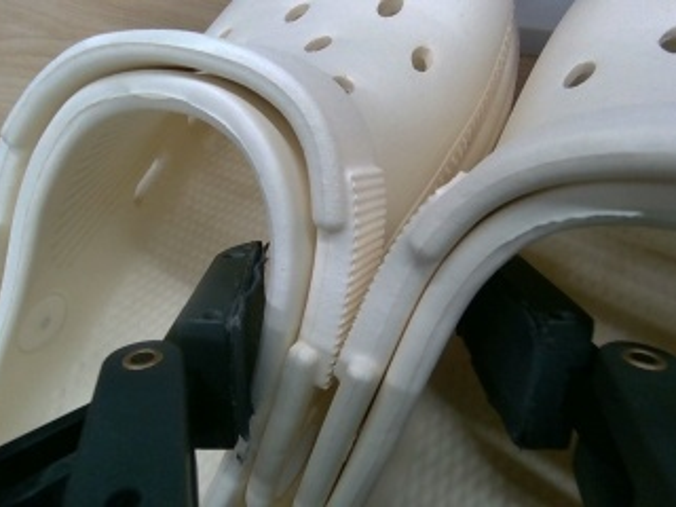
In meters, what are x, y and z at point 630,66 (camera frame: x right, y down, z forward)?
(0.049, -0.031, 0.077)

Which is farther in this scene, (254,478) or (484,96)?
(484,96)

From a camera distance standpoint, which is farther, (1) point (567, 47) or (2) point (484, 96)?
(2) point (484, 96)

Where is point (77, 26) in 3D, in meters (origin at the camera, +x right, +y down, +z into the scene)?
(-0.155, -0.135, 0.267)

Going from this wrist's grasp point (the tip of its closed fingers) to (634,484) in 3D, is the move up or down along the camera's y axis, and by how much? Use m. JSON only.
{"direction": "down", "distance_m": 0.021}

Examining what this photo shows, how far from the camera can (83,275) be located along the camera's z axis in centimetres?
13.1

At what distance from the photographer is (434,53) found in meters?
0.11

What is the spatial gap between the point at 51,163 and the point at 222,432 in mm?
67

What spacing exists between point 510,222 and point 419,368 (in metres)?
0.03

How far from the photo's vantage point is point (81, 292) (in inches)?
5.18

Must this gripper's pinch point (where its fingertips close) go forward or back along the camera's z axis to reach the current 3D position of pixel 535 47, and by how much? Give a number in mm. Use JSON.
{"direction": "forward", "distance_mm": 71}

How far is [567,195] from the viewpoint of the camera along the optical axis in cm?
7.1

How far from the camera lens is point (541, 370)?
2.78 inches

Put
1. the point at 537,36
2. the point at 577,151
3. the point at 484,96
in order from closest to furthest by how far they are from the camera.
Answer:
the point at 577,151 < the point at 484,96 < the point at 537,36

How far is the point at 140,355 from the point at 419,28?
0.10 metres

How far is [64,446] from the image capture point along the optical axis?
2.60 inches

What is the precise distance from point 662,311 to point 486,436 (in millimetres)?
64

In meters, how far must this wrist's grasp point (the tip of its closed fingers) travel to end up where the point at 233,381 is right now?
0.05

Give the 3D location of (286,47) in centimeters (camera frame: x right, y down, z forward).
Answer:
(-1.1, -4.3, 9.6)

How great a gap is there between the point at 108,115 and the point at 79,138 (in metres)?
0.01

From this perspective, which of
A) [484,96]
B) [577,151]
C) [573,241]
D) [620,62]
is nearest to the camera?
[577,151]

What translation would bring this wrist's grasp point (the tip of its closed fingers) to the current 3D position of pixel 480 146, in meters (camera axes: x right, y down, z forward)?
(0.031, -0.034, 0.008)

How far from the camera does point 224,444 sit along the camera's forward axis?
2.98 inches

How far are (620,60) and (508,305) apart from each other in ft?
0.15

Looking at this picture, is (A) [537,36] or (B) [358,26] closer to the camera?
(B) [358,26]

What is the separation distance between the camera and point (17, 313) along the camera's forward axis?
0.362ft

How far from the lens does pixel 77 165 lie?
10.3cm
